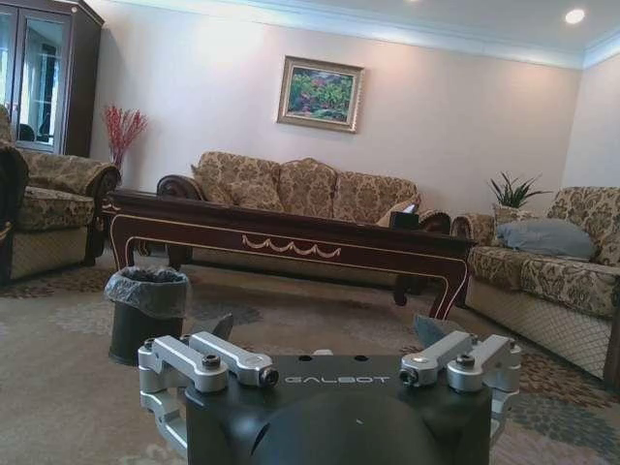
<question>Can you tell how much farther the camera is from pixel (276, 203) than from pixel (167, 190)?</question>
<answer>About 0.48 meters further away.</answer>
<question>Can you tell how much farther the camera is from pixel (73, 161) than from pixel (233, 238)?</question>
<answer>About 0.58 meters further away.</answer>
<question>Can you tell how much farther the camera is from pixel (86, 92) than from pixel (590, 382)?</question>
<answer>About 2.02 meters further away.</answer>
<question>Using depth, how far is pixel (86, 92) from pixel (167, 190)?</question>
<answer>It's about 1.64 meters.</answer>
